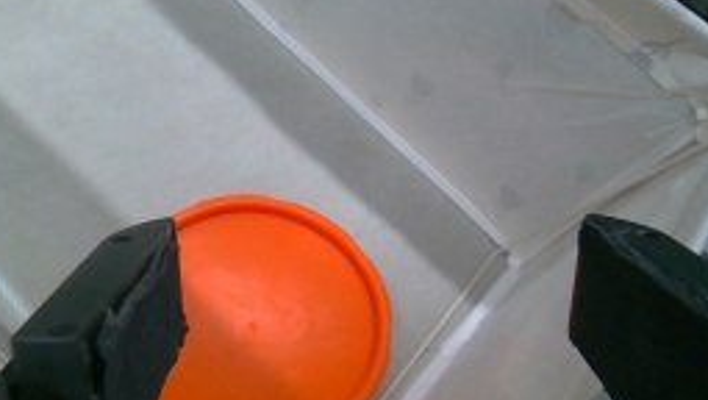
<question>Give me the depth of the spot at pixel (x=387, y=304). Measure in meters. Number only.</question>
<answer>0.348</answer>
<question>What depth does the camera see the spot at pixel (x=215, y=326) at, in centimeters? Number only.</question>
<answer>32.2</answer>
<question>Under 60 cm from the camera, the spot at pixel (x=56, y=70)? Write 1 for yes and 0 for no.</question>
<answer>1</answer>
